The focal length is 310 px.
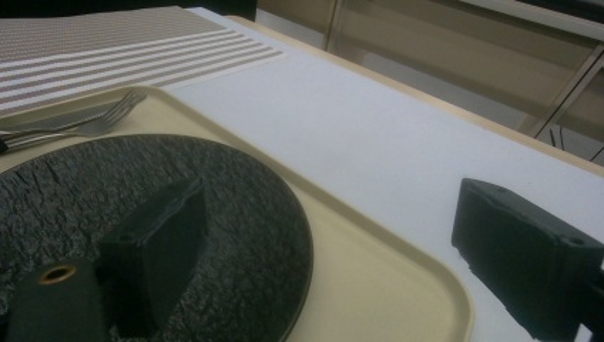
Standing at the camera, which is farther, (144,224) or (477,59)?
(477,59)

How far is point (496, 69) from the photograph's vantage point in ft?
4.607

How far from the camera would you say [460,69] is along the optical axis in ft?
4.863

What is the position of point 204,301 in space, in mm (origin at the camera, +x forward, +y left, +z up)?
(169, 53, -72)

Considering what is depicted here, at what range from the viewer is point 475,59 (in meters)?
1.430

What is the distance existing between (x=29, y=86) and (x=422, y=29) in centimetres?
156.6

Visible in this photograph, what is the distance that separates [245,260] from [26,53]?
40.5cm

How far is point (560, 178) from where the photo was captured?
0.373m

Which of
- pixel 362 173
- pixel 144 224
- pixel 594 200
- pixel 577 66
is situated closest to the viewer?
pixel 144 224

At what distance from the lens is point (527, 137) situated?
485 mm

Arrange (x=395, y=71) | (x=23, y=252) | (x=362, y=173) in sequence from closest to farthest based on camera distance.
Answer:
(x=23, y=252) → (x=362, y=173) → (x=395, y=71)

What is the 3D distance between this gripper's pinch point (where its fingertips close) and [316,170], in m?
0.192

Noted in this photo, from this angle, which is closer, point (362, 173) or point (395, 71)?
point (362, 173)

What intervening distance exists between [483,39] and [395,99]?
4.034ft

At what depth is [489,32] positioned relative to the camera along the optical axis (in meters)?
1.351

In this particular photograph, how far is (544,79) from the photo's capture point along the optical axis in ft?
4.357

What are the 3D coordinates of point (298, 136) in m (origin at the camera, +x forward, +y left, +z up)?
(0.343, 0.003, 0.038)

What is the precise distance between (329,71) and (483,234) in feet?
1.504

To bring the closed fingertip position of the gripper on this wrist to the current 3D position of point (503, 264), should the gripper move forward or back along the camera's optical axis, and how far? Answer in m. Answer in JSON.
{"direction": "back", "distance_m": 0.041}

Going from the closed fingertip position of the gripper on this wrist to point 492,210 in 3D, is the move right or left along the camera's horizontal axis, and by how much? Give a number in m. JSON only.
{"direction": "right", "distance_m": 0.035}

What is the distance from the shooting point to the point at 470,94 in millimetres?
1514

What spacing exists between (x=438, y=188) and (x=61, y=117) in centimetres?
37.3

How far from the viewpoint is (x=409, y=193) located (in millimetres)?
302

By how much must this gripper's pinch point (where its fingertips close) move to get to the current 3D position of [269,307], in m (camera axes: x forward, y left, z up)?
(0.059, 0.026, -0.069)

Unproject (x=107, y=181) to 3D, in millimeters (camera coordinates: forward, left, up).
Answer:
(223, 141, -8)

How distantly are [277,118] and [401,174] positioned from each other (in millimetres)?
153

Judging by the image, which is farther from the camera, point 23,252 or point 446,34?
point 446,34
